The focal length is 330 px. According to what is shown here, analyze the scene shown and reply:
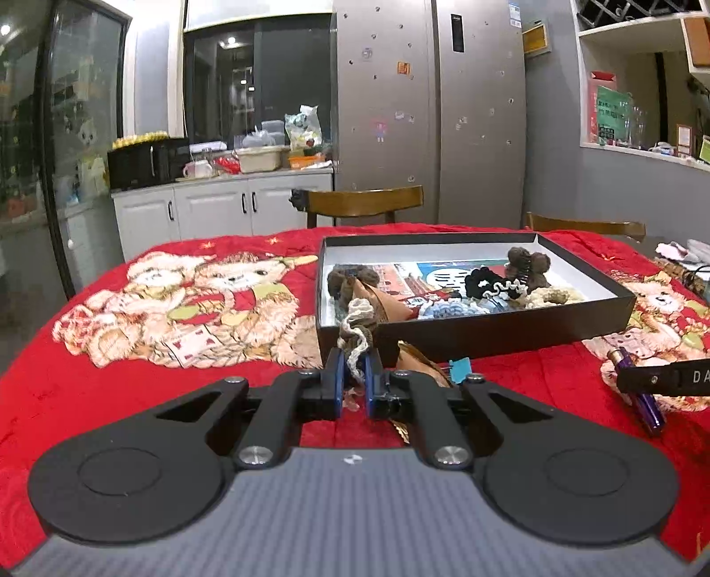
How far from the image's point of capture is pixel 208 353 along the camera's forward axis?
10.66 inches

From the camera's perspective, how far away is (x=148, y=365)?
24.9 cm

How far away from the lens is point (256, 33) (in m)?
1.830

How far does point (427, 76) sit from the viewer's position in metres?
1.279

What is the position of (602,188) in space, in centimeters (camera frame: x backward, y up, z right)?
(-103.1, 36.8, 100.2)

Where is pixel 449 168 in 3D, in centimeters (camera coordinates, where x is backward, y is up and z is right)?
(-144.9, 51.7, 43.8)

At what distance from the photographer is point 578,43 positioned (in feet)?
3.016

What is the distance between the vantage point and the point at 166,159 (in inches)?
67.63

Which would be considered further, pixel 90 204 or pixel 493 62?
pixel 90 204

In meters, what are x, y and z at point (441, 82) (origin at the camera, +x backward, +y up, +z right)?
(-1.292, 0.903, 0.393)

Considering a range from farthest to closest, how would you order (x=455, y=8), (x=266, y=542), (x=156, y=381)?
1. (x=455, y=8)
2. (x=156, y=381)
3. (x=266, y=542)

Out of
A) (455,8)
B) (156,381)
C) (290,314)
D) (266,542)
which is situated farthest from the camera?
(455,8)

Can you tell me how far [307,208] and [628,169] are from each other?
1.252 meters

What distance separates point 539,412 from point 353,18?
1.618 metres

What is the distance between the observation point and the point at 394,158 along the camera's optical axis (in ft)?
4.653

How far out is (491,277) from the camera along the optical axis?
34.5 centimetres

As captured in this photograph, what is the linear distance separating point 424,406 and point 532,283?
0.315m

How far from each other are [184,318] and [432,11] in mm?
1635

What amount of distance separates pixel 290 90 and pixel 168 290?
6.972 feet

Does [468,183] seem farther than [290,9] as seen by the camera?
No

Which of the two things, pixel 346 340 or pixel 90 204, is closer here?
pixel 346 340

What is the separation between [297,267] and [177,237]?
177.1 centimetres

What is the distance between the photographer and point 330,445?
0.184m
